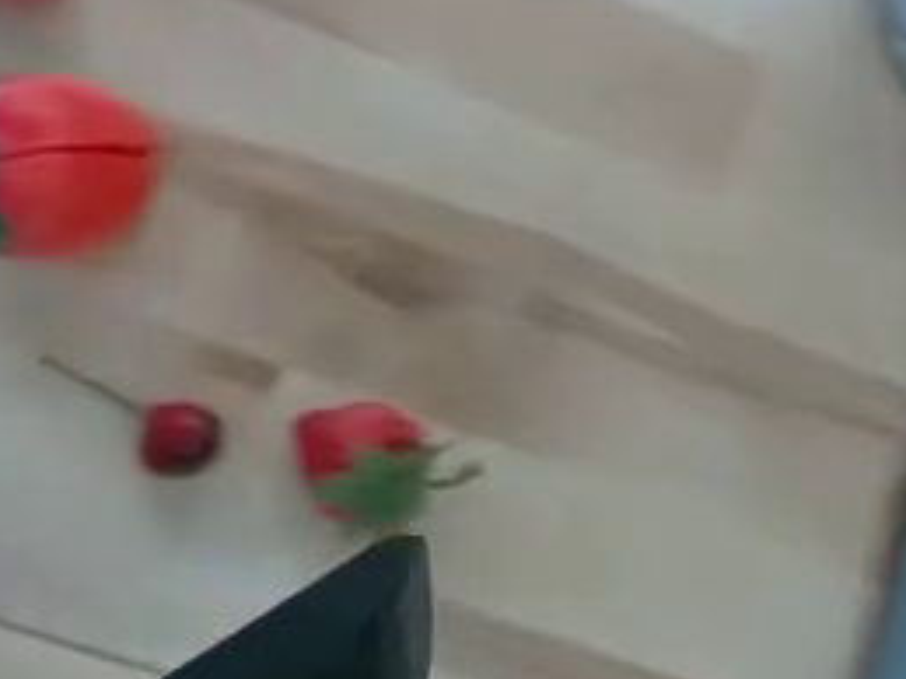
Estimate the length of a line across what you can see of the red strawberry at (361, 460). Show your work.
Real size ≈ 3.9 cm
Endpoints: (302, 417), (424, 506)
Size in pixels = sqrt((424 - 302)^2 + (506 - 417)^2) = 151 px
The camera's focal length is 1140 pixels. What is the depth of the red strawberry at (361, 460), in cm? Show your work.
Distance = focal length * real size / size in pixels = 1140 * 3.9 / 151 = 29.4 cm
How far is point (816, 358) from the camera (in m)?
0.33
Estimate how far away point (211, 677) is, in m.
0.07
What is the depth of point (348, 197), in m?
0.31
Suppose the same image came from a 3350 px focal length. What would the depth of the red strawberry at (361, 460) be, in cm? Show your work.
Distance = focal length * real size / size in pixels = 3350 * 3.9 / 151 = 86.5 cm
